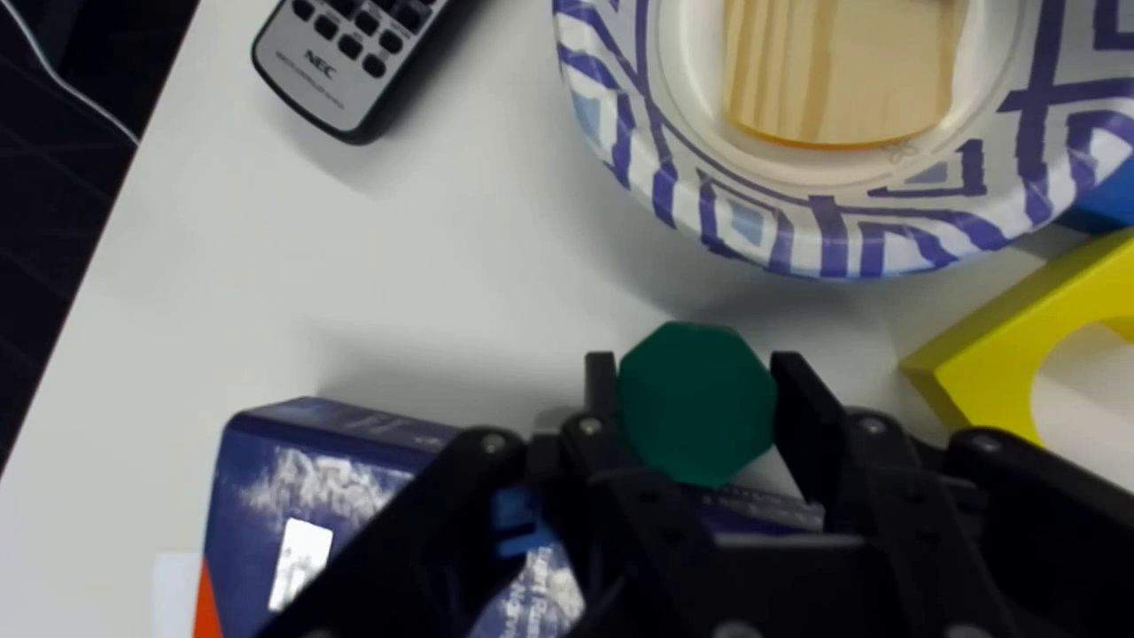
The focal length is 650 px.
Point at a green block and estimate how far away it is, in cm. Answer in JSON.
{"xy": [695, 377], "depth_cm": 16.1}
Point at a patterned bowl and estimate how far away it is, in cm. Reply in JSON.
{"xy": [896, 209], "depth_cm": 16.7}
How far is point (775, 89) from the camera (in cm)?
18.8
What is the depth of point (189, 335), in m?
0.235
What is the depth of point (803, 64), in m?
0.186
